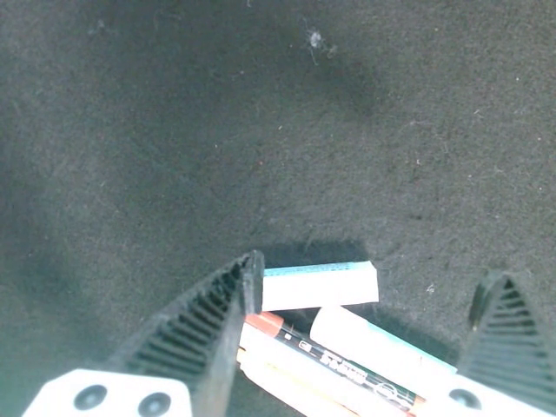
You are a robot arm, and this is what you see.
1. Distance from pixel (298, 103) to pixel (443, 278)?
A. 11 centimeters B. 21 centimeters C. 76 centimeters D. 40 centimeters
A.
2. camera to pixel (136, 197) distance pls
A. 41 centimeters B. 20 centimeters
B.
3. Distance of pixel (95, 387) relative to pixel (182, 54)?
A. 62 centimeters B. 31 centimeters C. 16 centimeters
C.
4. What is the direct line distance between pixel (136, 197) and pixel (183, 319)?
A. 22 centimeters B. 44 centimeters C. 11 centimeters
C.
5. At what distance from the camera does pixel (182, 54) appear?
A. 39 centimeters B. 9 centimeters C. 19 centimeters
C.
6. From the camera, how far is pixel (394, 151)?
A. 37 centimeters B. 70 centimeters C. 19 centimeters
C.
